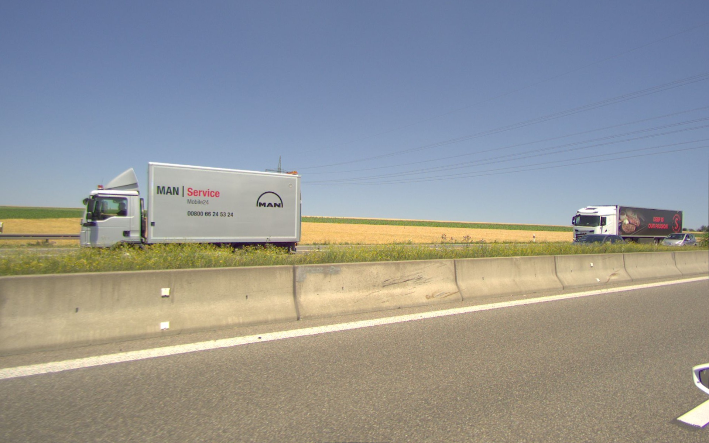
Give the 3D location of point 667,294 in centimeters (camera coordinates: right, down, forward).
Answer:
(708, 153, 829)

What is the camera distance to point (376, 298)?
20.9 ft

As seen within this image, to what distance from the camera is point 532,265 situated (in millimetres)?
8882

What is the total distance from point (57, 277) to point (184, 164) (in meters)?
8.71

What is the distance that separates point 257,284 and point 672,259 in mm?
14759

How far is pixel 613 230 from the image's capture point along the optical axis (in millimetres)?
34893

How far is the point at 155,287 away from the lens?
4.78 metres

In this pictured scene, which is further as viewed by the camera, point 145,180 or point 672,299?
point 145,180

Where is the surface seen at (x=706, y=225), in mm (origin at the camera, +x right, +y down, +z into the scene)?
(18950, 72, 19738)

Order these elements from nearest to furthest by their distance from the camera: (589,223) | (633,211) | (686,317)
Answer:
(686,317), (589,223), (633,211)

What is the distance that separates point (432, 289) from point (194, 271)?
4.34m

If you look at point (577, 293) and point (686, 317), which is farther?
point (577, 293)

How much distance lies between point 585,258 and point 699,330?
4954mm

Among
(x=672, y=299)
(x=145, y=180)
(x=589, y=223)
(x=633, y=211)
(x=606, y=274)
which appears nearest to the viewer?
(x=672, y=299)

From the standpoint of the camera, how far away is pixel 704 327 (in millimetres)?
5574

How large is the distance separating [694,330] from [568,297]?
91.3 inches

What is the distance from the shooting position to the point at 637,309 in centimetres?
670

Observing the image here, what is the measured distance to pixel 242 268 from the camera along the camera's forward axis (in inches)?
214

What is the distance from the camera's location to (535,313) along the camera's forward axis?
6.19 meters

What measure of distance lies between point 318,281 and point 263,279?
0.92m

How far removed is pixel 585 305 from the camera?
7008 millimetres

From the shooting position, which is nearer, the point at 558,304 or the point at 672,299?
the point at 558,304

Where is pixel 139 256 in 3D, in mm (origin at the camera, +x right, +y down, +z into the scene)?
(-3703, 527, 6181)
